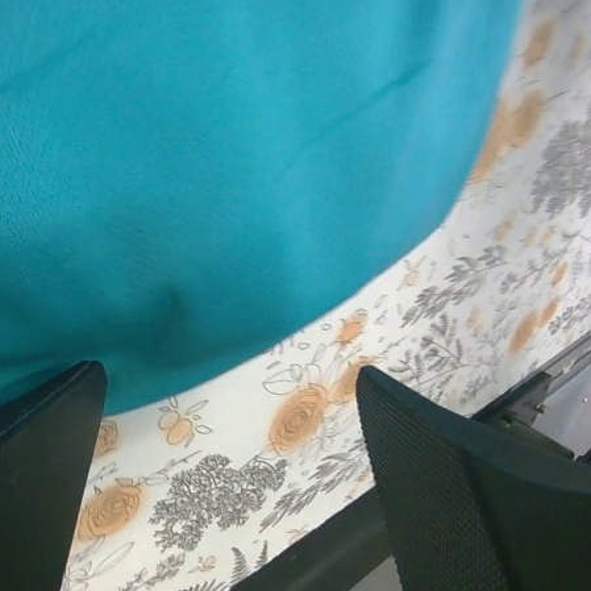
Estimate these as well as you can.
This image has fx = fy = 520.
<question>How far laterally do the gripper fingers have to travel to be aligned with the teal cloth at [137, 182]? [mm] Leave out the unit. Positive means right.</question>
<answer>-22</answer>
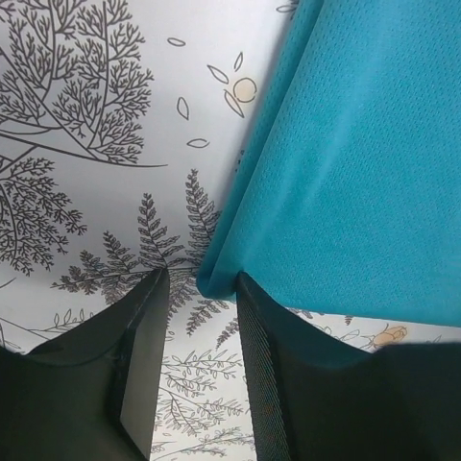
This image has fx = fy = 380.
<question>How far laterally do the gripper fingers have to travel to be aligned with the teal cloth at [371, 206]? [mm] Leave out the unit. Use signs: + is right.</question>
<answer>65</answer>
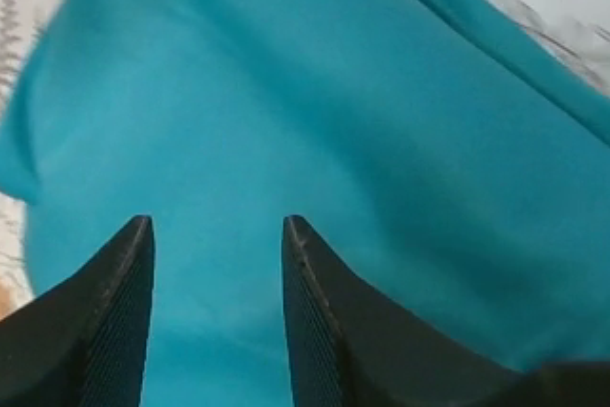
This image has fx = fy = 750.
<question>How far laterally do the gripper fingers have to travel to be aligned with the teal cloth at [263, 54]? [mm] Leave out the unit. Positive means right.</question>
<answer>12</answer>
